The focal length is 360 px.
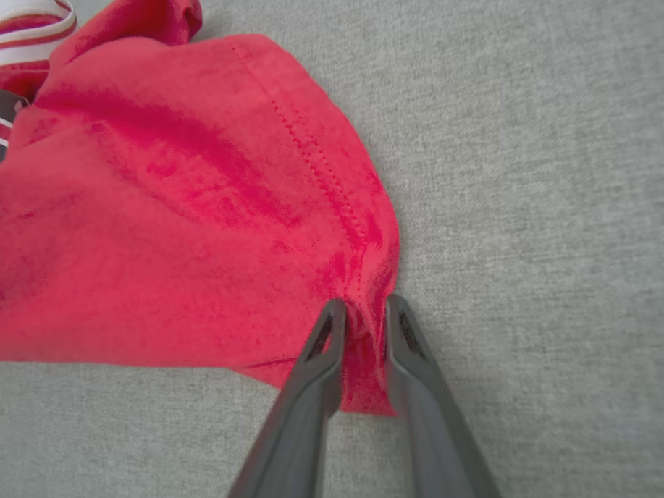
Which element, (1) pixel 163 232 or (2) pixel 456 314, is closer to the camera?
(2) pixel 456 314

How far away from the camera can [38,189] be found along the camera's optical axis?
13.3cm

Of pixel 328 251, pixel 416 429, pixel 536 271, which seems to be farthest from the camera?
pixel 328 251

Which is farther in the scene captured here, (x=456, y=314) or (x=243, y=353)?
(x=243, y=353)

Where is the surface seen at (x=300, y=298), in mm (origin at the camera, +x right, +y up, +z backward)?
(-10, -15, -108)

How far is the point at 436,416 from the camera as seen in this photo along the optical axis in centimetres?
6.0

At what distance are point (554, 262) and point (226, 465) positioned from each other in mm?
110

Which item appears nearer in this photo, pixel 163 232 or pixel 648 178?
pixel 648 178

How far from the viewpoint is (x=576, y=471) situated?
6.8 cm

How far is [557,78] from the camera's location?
94 mm

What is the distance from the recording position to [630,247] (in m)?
0.074

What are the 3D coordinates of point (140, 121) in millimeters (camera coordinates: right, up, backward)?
(-73, 48, -144)

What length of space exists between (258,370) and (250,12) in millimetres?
154

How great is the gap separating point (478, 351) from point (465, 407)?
1.4 centimetres

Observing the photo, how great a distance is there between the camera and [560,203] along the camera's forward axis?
3.29 inches

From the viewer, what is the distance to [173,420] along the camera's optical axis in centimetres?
11.9

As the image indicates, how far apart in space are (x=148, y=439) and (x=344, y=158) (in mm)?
116

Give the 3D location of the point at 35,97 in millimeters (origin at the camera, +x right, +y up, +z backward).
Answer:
(-128, 66, -165)

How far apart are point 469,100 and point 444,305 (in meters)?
0.061

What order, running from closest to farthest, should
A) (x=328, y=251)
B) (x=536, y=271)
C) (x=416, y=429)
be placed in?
(x=416, y=429) < (x=536, y=271) < (x=328, y=251)

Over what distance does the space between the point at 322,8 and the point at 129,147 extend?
9.3 centimetres

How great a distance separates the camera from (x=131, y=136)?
0.146m

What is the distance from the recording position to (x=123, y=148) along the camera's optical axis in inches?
5.68
